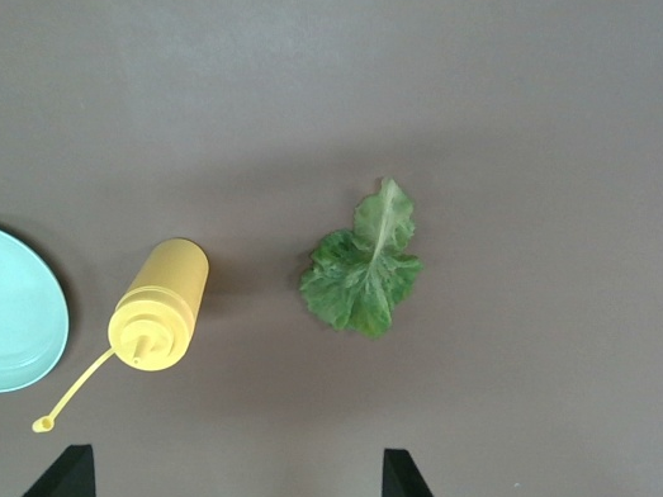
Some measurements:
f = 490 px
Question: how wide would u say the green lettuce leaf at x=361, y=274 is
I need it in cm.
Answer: The green lettuce leaf at x=361, y=274: about 13.9 cm.

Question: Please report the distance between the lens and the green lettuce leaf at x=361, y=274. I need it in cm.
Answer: 51.3 cm, roughly.

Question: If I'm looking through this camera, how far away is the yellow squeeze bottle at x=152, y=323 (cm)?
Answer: The depth is 36.1 cm.

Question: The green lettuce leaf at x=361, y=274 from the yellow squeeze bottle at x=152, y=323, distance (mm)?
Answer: ~239 mm

